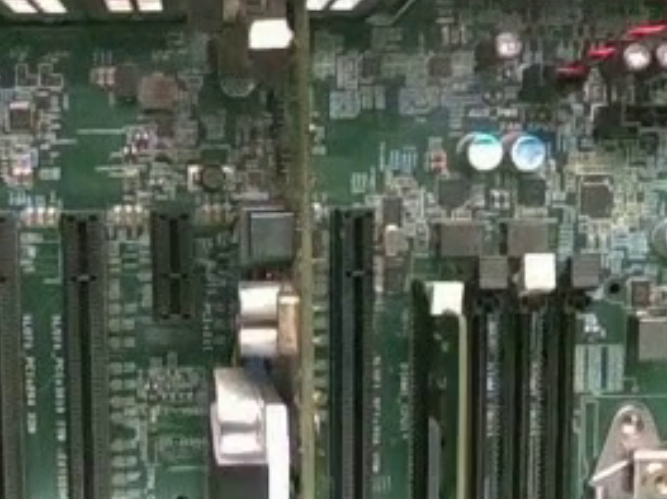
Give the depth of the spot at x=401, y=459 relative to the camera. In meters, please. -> about 0.241 m
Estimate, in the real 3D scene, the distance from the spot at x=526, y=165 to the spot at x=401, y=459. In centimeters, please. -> about 7.4 cm
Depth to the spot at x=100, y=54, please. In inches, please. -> about 8.8 in
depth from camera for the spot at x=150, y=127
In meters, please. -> about 0.226 m
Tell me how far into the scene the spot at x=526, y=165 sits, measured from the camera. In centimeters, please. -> about 23.2 cm
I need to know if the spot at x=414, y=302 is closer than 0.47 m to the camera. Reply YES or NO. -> YES
